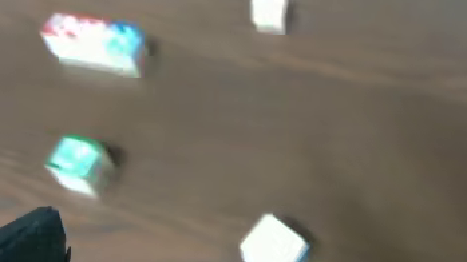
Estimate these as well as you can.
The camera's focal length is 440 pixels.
**Suppose you drive the end effector forward by 41 cm. Would you still come up short of the green-faced block?**
No.

**How far to the left or right of where the gripper is pointing is the green-faced block? Measure in centimetres.**
left: 14.2

